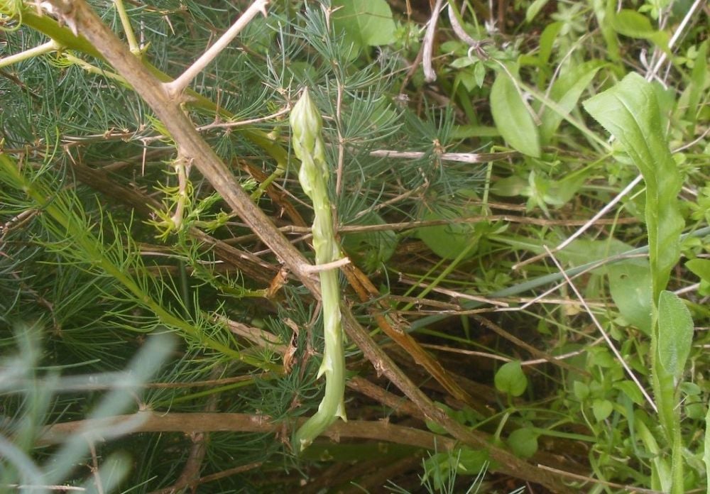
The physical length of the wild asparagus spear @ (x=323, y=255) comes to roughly 11.3 centimeters.
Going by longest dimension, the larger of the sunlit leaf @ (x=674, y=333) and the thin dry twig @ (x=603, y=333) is the thin dry twig.
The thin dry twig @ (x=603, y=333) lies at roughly 46.2 centimeters from the camera.
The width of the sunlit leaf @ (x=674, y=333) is 1.4 centimeters.
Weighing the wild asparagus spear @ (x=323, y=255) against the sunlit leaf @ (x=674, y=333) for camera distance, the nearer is the wild asparagus spear.
